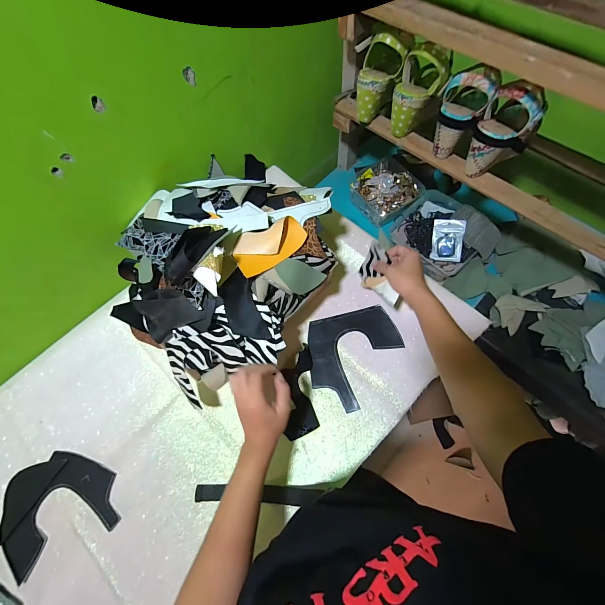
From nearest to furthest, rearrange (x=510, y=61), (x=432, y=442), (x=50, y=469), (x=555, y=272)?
(x=510, y=61) → (x=50, y=469) → (x=555, y=272) → (x=432, y=442)

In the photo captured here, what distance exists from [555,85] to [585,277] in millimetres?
497

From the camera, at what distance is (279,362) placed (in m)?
0.56

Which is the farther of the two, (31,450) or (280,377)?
(31,450)

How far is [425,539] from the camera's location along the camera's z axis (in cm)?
20.1

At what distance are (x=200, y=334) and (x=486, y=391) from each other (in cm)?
39.3

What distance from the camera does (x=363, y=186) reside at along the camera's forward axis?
31.17 inches

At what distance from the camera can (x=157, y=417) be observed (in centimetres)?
54.4

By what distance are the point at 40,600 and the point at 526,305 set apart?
106.7 cm

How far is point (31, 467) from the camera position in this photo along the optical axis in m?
0.53

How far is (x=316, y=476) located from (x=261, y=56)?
76.2 centimetres

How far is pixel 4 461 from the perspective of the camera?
54.0 cm

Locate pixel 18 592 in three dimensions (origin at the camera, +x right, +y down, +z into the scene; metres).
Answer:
(-0.444, 0.453, 0.454)

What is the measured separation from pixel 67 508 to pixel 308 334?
51.6cm

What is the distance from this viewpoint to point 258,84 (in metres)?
0.57

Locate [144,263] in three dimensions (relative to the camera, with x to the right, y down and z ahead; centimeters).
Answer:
(-25.4, -6.3, 46.7)

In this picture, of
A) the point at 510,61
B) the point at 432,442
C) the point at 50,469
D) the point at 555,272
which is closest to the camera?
the point at 510,61

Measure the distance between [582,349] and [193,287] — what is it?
2.681 feet

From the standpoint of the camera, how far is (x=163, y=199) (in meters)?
0.50

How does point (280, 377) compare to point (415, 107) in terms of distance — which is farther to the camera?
point (415, 107)

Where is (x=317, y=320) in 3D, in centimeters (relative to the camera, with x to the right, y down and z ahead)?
(3.2, 3.7, 60.3)

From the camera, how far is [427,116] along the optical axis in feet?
2.02
